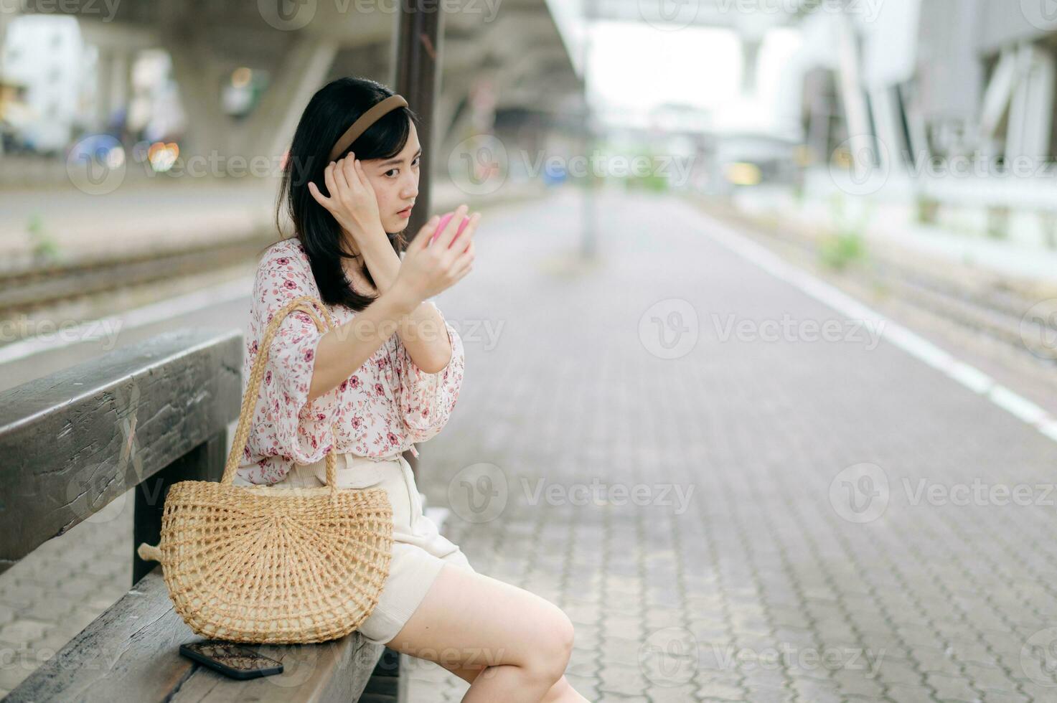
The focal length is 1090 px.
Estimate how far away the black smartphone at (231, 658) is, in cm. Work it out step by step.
Edge pixels: (179, 652), (283, 668)
True span across the line of sight ≈ 21.5 cm
Span in pixels = sqrt((283 - 179)^2 + (668 - 652)^2) = 105 px
Distance from the camera = focal length * true span / span in pixels = 1090 * 21.5 / 105 = 223.2 cm
